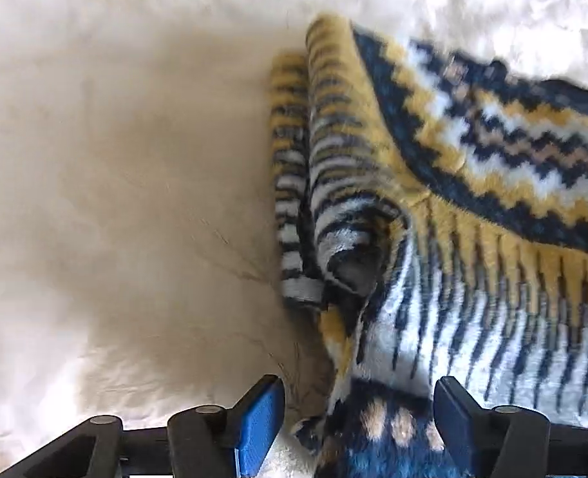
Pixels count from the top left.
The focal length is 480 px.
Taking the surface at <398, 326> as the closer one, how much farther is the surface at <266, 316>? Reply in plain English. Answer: The depth gap between the surface at <398, 326> and the farther surface at <266, 316> is 35 mm.
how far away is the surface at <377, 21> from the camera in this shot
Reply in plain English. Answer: From the viewpoint of this photo, the surface at <377, 21> is 299 mm away.
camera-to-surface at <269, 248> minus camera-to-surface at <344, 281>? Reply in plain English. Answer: The distance from the camera to the surface at <269, 248> exceeds that to the surface at <344, 281> by 35 mm.
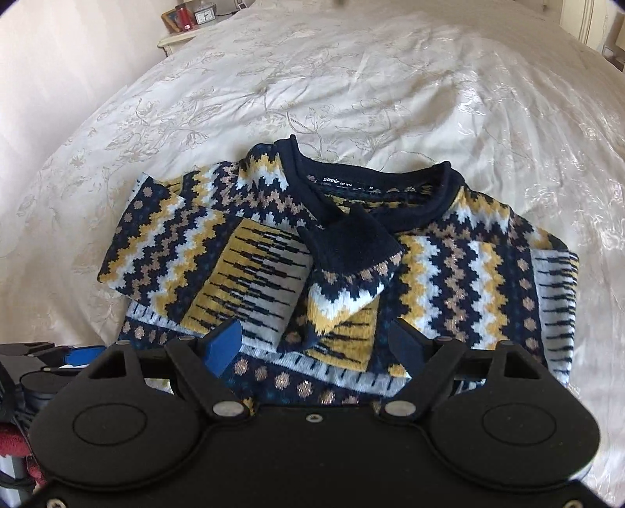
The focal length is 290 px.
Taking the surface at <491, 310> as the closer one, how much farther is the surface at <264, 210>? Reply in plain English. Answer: The depth gap between the surface at <491, 310> and the farther surface at <264, 210> is 77 mm.
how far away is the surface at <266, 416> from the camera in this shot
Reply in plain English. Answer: From the viewpoint of this photo, the surface at <266, 416> is 55 mm away.
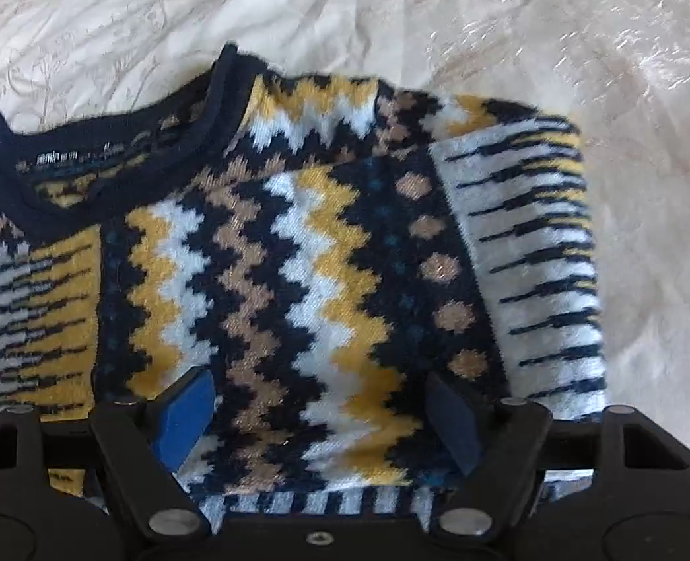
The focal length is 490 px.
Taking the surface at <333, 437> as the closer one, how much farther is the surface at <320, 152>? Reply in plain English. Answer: The depth gap between the surface at <333, 437> and the farther surface at <320, 152> is 59 mm.
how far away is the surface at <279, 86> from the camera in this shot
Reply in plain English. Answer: From the viewpoint of this photo, the surface at <279, 86> is 216 mm away.
